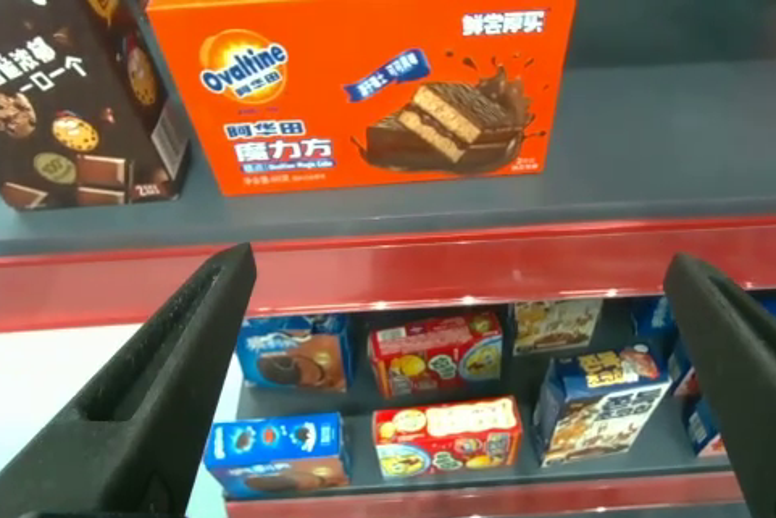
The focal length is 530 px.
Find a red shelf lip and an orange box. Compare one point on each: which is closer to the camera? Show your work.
Red shelf lip: pixel (588, 259), depth: about 25.2 cm
Orange box: pixel (344, 91), depth: about 22.6 cm
Compare the depths: 22.6 < 25.2
Answer: orange box
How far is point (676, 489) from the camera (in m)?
0.551
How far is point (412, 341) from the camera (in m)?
0.571
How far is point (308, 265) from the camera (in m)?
0.254
